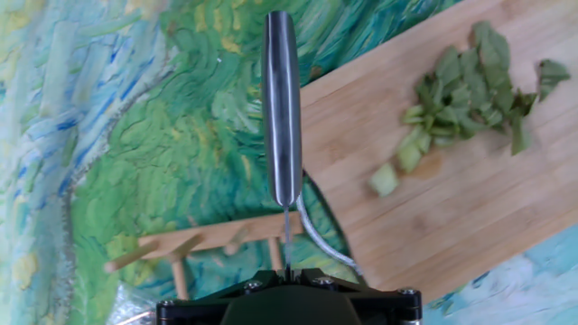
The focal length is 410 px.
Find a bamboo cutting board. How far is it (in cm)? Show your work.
Location: (484, 201)
Edge pixels: (411, 29), (529, 246)
Size in pixels = sqrt((529 - 411)^2 + (246 - 29)^2) = 247 px
True size: about 23.2 cm
Depth = focal length * true size / size in pixels = 410 * 23.2 / 247 = 38.5 cm
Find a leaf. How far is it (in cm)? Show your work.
Location: (384, 181)
Edge pixels: (375, 190), (394, 170)
Size in pixels = sqrt((394 - 375)^2 + (190 - 170)^2) = 28 px
True size: about 2.6 cm
Depth = focal length * true size / size in pixels = 410 * 2.6 / 28 = 38.1 cm
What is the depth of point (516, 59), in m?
0.387
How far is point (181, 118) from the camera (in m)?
0.390
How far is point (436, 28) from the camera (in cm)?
38.9
